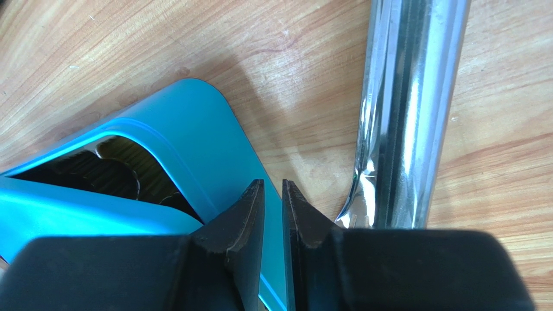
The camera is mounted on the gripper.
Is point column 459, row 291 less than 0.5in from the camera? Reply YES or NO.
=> NO
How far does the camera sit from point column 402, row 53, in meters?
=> Depth: 0.107m.
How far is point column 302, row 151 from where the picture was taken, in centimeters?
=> About 16.0cm.
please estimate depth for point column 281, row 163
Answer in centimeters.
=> It's roughly 16.9cm from the lens.
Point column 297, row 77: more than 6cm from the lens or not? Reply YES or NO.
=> YES
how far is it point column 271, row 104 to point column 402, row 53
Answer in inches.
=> Approximately 2.7in.
